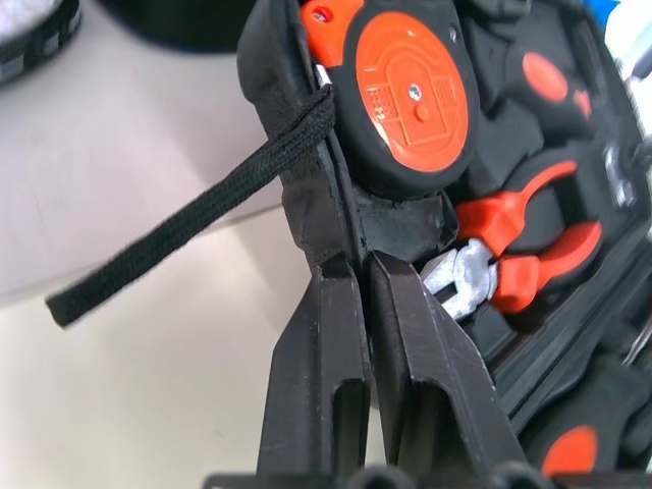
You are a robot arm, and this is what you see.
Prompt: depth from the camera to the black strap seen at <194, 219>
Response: The estimated depth of the black strap seen at <194, 219> from the camera is 3.0 inches.

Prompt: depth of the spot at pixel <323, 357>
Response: The estimated depth of the spot at pixel <323, 357> from the camera is 2.5 inches.

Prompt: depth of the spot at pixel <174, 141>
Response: The estimated depth of the spot at pixel <174, 141> from the camera is 8.2 inches.

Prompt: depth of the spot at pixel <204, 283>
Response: The estimated depth of the spot at pixel <204, 283> from the camera is 6.1 inches.

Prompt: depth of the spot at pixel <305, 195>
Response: The estimated depth of the spot at pixel <305, 195> from the camera is 3.9 inches.

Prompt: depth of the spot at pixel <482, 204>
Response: The estimated depth of the spot at pixel <482, 204> from the camera is 5.3 inches.

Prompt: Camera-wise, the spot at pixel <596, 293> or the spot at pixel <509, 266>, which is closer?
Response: Depth-wise, of the spot at pixel <596, 293> and the spot at pixel <509, 266>, the nearer is the spot at pixel <509, 266>.

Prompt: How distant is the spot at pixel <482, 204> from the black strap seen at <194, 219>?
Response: The estimated distance from the spot at pixel <482, 204> to the black strap seen at <194, 219> is 3.9 inches.

